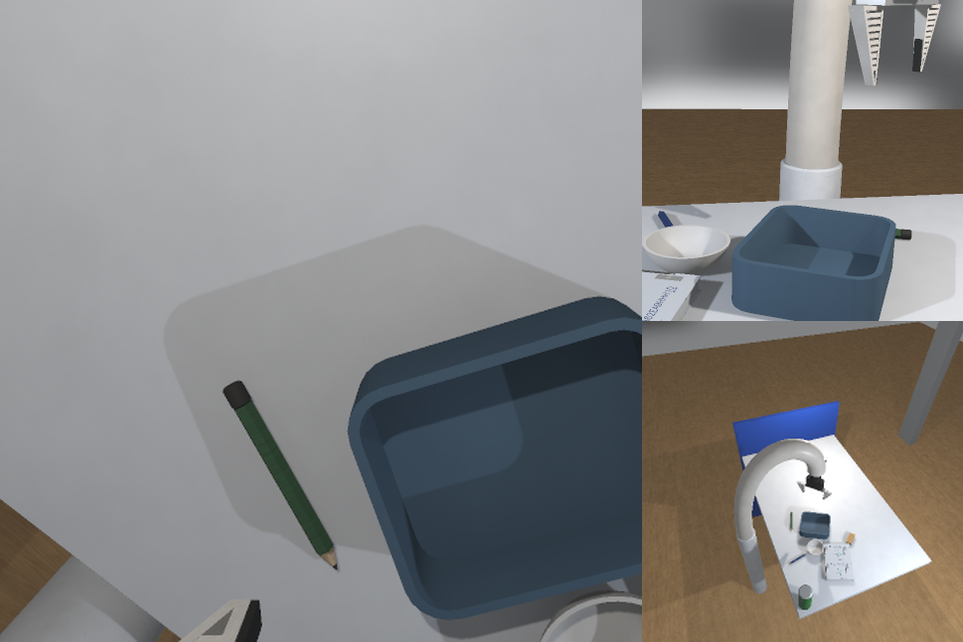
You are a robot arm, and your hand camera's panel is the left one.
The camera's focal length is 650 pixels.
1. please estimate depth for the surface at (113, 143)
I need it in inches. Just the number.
12.6
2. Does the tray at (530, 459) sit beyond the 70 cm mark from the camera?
no
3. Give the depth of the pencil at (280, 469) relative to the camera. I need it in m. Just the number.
0.336
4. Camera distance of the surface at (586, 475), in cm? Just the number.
31.7
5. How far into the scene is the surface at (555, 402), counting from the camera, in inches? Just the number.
12.2
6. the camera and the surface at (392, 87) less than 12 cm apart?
no
